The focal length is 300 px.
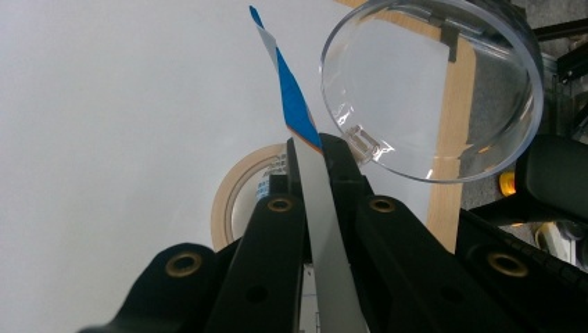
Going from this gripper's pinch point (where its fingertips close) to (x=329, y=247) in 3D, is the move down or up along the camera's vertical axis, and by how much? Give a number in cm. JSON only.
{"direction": "down", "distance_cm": 1.9}

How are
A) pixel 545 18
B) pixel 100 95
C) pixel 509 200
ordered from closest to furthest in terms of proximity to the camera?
pixel 100 95
pixel 509 200
pixel 545 18

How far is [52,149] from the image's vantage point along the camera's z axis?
221 mm

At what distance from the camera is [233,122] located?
0.252 meters

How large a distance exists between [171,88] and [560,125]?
1.473 meters

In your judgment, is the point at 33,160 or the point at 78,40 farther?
the point at 78,40

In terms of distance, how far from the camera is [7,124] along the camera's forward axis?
0.721ft

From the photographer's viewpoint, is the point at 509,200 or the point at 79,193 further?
the point at 509,200

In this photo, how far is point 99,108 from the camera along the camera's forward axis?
0.768 feet

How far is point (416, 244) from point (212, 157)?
20.2cm

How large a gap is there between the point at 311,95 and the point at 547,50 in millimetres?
1479

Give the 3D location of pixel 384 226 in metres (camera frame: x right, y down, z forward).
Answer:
(0.021, 0.014, 0.070)

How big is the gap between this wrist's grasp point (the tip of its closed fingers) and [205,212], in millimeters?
146

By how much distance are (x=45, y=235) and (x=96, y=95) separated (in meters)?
0.109

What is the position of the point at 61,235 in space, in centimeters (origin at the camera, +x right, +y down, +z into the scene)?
(-16.3, 4.8, 20.9)

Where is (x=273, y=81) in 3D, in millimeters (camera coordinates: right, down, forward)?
(-18, -76, 267)

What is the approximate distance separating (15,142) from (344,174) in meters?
0.252

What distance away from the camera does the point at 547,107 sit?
46.61 inches

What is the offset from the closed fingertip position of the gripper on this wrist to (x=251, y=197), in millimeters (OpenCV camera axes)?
(-31, 14, 40)

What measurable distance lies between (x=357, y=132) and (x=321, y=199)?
6.4 centimetres

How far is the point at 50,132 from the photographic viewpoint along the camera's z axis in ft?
0.734

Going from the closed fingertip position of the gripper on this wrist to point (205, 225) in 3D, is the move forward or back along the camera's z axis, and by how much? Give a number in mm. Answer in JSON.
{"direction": "forward", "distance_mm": 117}

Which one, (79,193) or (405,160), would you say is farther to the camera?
(79,193)

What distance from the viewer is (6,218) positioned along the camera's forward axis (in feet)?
0.675

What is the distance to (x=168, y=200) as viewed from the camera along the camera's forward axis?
228mm

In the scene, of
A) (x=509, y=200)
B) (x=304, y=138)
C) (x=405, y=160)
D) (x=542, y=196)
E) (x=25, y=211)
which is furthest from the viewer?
(x=509, y=200)

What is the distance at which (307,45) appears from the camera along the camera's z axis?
0.929ft
